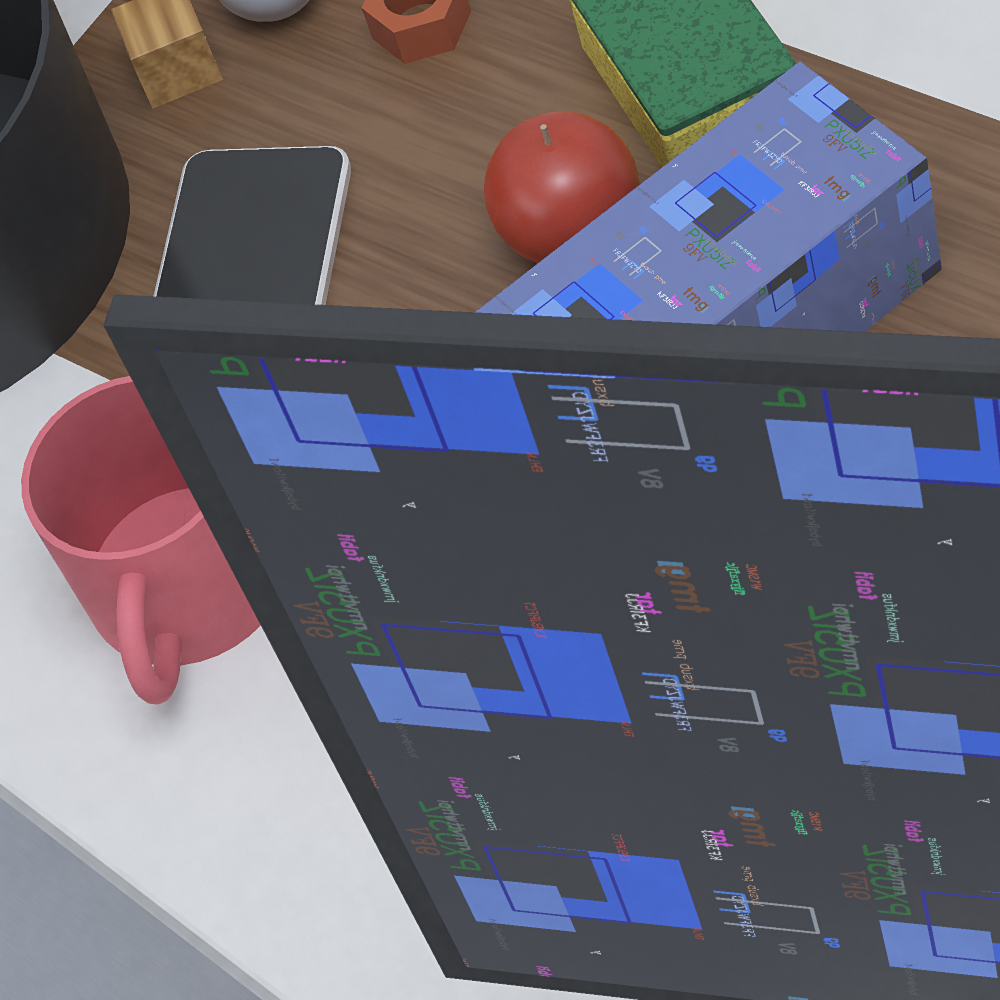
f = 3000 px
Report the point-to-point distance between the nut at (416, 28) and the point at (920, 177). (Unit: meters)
~0.258 m.
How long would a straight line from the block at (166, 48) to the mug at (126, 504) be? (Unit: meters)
~0.219 m.
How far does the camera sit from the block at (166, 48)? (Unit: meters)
~1.279 m.
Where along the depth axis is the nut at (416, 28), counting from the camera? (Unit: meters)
~1.272 m.
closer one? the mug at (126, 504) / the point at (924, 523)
The point at (924, 523).
